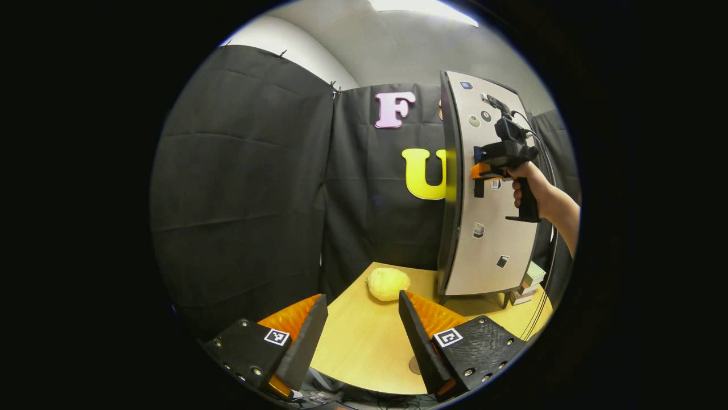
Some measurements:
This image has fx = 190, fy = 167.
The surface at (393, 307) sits 58 cm from the camera.
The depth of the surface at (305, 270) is 111 cm.
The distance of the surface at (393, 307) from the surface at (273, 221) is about 76 cm.
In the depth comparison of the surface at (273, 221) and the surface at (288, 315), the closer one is the surface at (288, 315).
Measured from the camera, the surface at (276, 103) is 75 cm away.
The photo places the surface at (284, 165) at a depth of 92 cm.
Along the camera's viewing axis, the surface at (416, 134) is 96 cm out.
